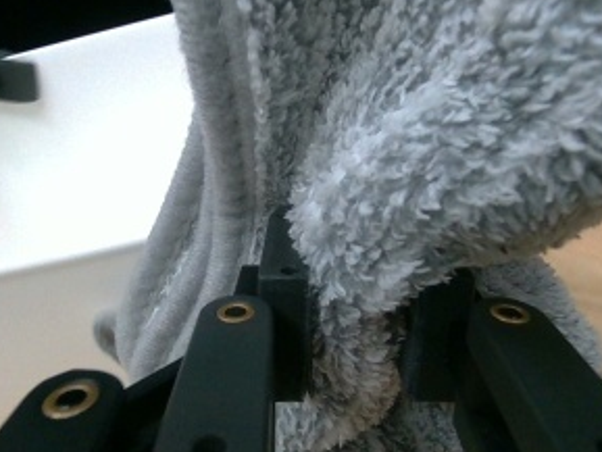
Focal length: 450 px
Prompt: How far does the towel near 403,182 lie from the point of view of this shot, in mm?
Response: I'd say 69 millimetres.

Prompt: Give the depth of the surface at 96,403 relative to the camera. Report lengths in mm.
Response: Roughly 58 millimetres from the viewpoint.

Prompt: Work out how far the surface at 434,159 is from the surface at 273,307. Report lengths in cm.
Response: 3.6 centimetres or so.

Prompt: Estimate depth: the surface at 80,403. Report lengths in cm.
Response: Depth: 6.1 centimetres.

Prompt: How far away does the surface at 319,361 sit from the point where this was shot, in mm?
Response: Estimated at 86 millimetres.

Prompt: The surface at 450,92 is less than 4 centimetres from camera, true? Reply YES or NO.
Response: NO

